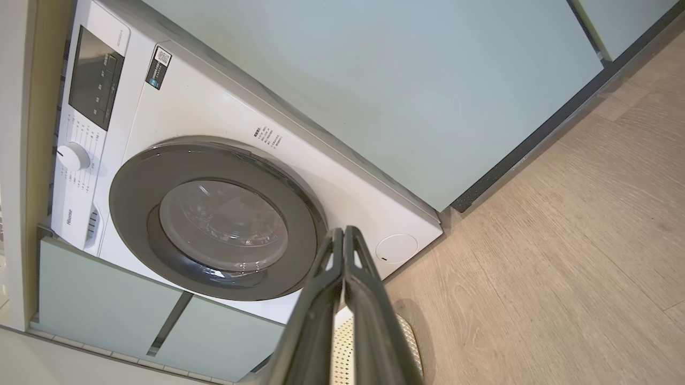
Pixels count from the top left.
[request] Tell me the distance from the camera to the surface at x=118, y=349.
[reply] Around 0.949 meters.
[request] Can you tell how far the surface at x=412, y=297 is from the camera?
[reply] Around 0.679 meters.
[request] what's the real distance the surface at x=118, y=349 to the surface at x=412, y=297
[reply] Around 1.125 meters.
